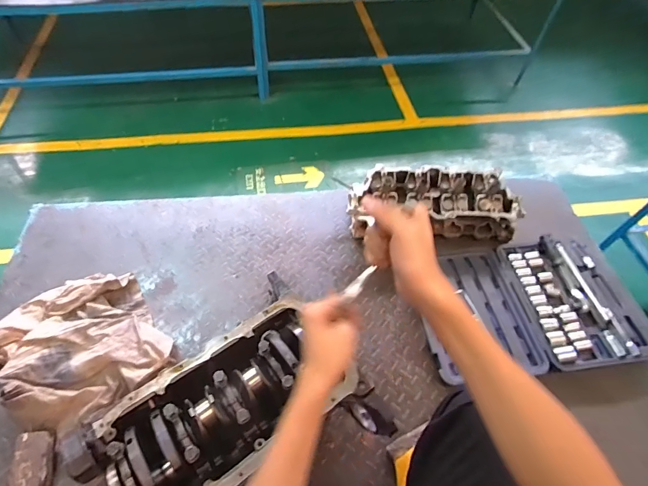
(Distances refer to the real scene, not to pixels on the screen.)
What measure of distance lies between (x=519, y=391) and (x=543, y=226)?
93.7 centimetres

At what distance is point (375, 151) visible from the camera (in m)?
2.35

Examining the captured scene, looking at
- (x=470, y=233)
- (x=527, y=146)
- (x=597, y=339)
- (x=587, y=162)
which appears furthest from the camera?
(x=527, y=146)

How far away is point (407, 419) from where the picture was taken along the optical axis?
2.904 feet

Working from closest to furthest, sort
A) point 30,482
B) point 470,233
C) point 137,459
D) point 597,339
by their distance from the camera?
point 137,459 → point 30,482 → point 597,339 → point 470,233

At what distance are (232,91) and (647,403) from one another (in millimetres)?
2540

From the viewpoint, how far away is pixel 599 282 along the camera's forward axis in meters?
1.05

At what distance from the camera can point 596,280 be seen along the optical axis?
1059 mm

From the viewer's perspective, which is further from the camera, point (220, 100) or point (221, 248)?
point (220, 100)

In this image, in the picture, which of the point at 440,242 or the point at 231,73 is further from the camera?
the point at 231,73

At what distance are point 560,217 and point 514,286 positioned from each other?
0.28 meters

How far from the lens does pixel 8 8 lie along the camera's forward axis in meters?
1.98

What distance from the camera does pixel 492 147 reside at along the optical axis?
2478 mm

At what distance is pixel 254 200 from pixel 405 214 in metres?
0.91

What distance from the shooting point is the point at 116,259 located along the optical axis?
108.2 cm

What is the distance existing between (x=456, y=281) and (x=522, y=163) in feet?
5.33

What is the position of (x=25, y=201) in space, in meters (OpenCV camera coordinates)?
(-1.796, -0.249, 2.155)

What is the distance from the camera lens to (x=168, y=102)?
8.309ft

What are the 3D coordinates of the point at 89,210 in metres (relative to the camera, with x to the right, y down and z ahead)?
(-0.752, -0.103, 1.160)

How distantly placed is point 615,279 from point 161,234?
1.29 m

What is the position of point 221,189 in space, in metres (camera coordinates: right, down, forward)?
(-0.578, -0.303, 2.078)

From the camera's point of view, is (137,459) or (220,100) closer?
(137,459)

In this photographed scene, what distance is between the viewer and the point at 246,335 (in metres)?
0.71
